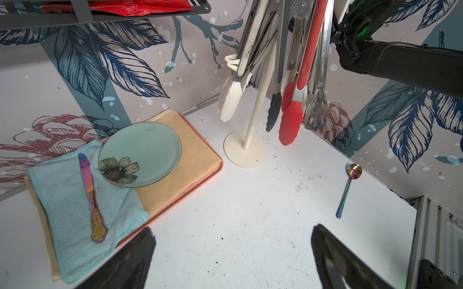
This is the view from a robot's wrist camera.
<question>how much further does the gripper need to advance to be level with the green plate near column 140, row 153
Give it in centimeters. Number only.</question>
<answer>32</answer>
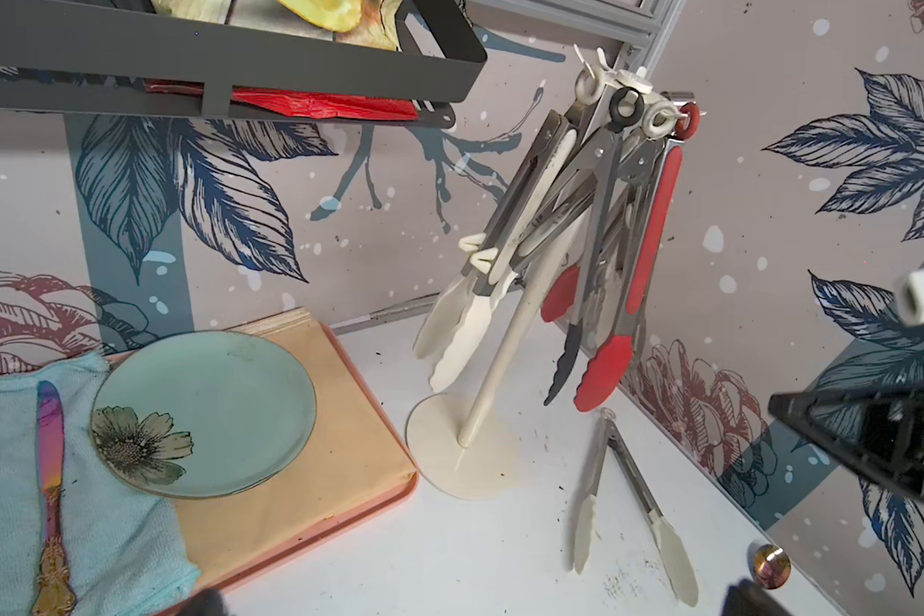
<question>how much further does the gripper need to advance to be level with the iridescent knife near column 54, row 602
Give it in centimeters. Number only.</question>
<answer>18</answer>
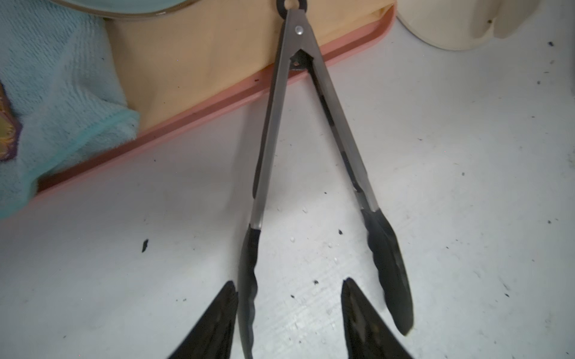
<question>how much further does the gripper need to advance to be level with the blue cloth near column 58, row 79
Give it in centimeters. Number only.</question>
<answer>7</answer>
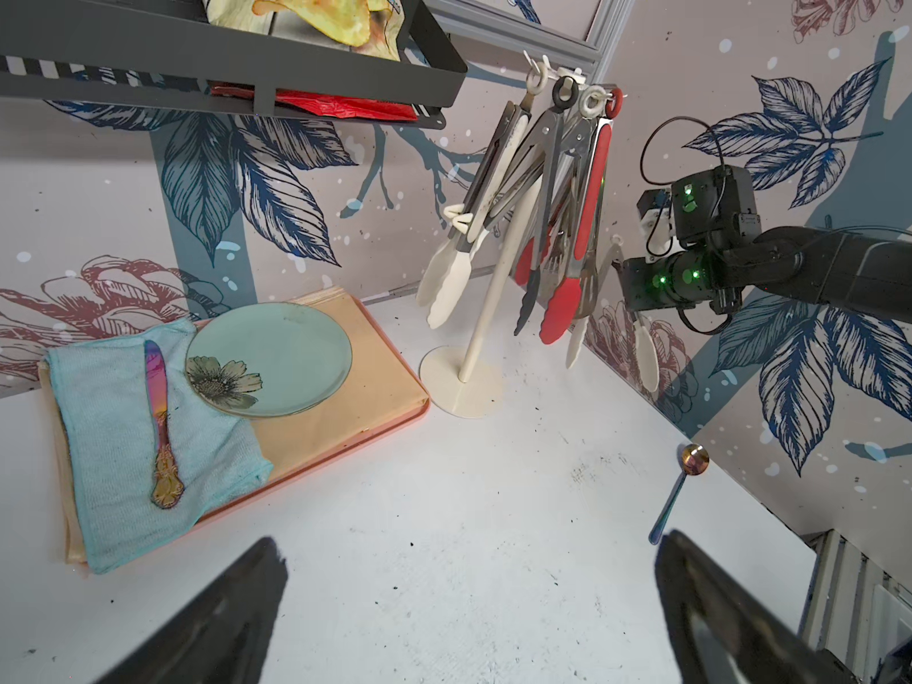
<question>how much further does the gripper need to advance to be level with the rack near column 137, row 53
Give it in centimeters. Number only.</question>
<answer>22</answer>
